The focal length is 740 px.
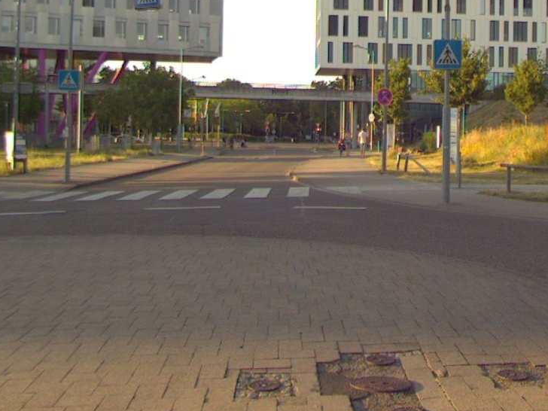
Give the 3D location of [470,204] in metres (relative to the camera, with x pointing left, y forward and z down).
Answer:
(-3.71, 13.79, -0.01)

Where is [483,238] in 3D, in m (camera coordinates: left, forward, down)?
(-2.77, 9.67, 0.42)

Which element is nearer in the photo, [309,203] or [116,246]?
[116,246]

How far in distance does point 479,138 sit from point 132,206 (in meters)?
25.7

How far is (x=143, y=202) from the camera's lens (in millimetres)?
15383

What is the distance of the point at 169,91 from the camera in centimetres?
6889

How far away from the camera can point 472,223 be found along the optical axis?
11.3 metres

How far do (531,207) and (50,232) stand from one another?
805cm

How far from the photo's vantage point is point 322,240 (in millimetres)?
9791

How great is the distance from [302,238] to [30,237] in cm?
363

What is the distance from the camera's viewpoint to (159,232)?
1094 centimetres

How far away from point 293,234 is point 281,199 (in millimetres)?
5212

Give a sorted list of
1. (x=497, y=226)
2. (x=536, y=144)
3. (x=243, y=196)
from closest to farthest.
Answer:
1. (x=497, y=226)
2. (x=243, y=196)
3. (x=536, y=144)

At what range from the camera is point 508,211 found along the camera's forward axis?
40.4 feet

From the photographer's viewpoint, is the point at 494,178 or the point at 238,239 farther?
the point at 494,178

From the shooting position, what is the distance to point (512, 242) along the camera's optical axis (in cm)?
937

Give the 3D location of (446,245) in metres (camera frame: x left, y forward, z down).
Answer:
(-2.20, 9.32, 0.48)

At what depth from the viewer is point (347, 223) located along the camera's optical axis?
11670 mm

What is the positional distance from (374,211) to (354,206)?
2.89 feet

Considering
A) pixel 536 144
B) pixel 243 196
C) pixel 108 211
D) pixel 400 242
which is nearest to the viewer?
pixel 400 242

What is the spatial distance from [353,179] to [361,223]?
8727 millimetres

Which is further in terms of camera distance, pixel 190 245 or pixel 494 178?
pixel 494 178

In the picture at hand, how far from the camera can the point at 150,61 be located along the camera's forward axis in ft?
230
